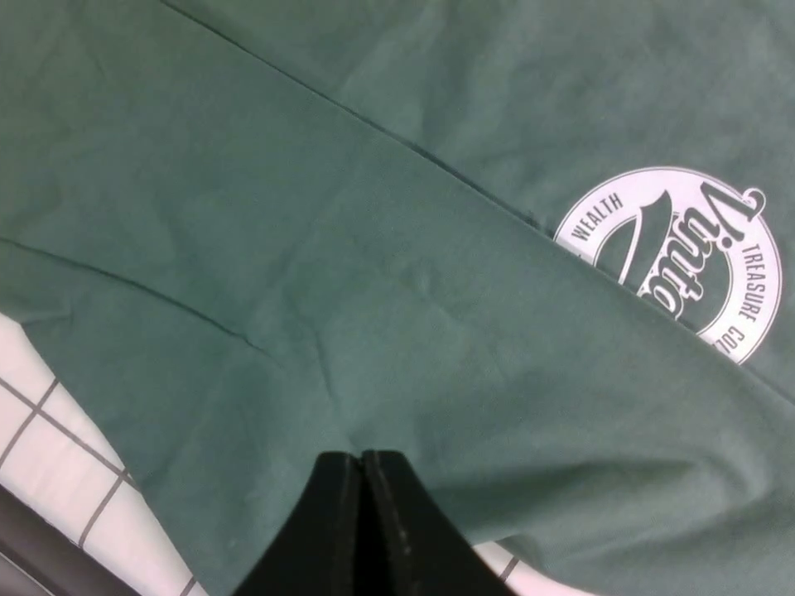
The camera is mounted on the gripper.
If the white logo were pushed directly away from the centre of the photo, which way would it move in the image, right or left?
Answer:
right
Scanning the photo from its left edge to its right, does the centre come after or before the white logo?
Answer:
before
